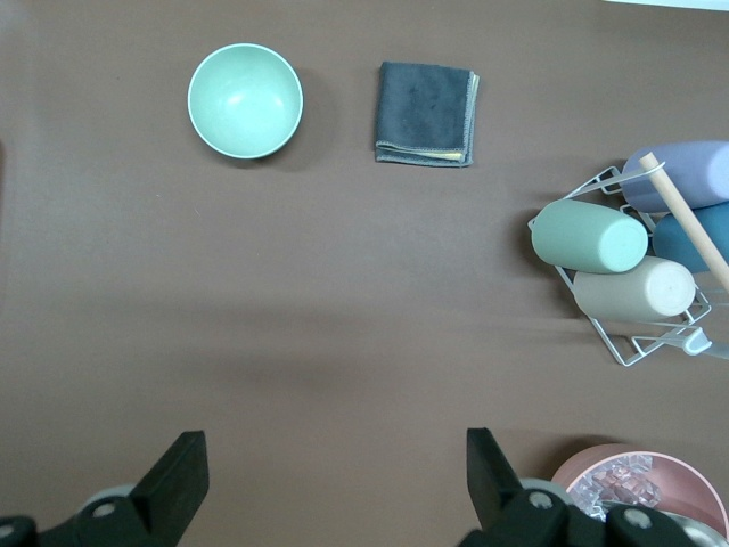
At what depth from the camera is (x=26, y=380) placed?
578 mm

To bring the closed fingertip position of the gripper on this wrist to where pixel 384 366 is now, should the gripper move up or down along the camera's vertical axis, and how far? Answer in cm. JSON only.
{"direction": "down", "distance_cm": 5.9}

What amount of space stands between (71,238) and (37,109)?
0.173 meters

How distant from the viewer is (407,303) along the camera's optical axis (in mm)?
575

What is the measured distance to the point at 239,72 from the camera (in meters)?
0.538

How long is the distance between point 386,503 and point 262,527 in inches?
6.61

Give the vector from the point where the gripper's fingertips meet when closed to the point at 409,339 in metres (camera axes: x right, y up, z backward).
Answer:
(0.066, -0.023, -0.412)

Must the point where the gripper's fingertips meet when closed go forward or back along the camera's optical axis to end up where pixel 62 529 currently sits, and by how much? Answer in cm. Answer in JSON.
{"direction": "back", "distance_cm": 6.1}

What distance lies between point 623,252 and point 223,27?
54.5cm

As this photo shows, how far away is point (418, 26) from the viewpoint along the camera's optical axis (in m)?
0.566

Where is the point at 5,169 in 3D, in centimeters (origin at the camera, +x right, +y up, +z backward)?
(-47.4, 13.9, -57.2)

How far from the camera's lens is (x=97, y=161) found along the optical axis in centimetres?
57.2

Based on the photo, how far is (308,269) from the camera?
57.4 centimetres

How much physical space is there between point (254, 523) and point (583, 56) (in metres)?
0.749

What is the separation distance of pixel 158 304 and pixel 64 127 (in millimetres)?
263

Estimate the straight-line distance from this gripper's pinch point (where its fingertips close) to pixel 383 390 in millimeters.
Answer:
424

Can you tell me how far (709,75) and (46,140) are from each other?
0.866 meters

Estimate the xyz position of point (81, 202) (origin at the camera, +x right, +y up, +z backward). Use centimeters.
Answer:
(-37.5, 9.6, -57.3)

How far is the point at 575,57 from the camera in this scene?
56.6 cm

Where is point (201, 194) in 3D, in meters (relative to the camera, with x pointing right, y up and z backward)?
(-0.216, 0.105, -0.572)

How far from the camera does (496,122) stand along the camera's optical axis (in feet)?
1.866

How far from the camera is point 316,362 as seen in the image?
576 millimetres
